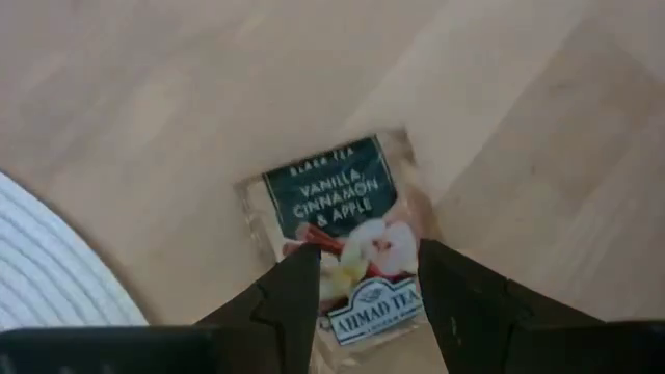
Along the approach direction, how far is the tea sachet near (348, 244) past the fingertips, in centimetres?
0.6
